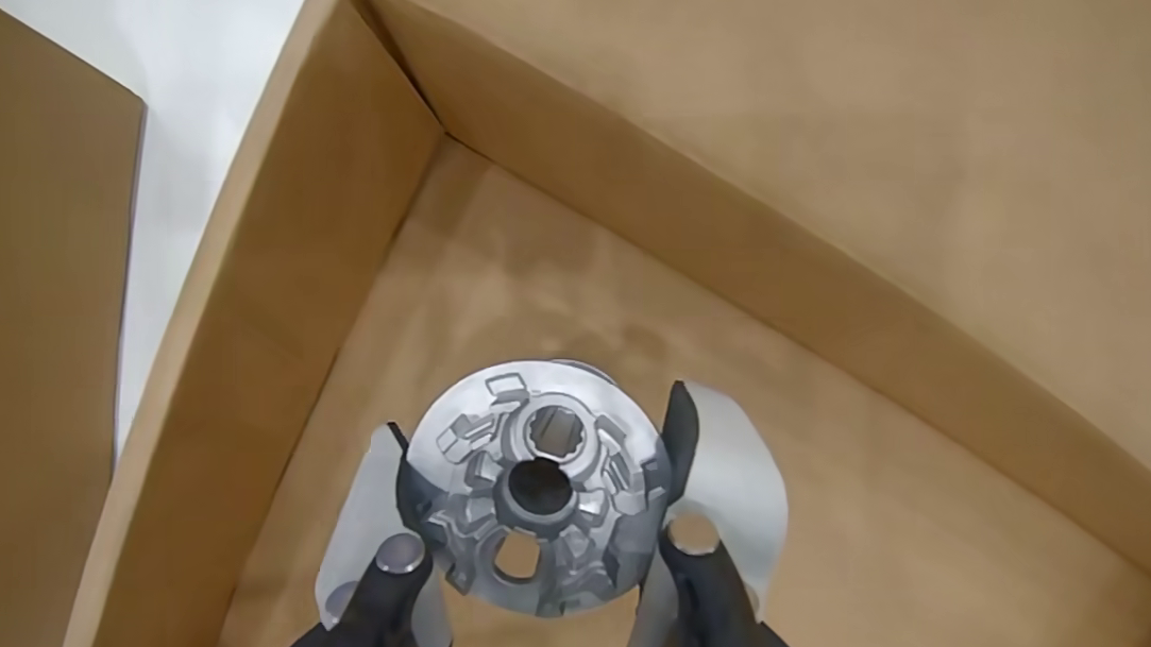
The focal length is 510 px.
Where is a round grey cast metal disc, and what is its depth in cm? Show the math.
Pixel: (539, 449)
Edges: (502, 364), (583, 608)
Apparent size = √((583 - 502)² + (608 - 364)²) = 257 px
True size ≈ 5.5 cm
Depth = focal length × true size / apparent size = 510 × 5.5 / 257 = 10.9 cm
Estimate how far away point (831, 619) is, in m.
0.177
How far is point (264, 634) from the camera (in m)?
0.187
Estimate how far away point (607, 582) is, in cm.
10.7
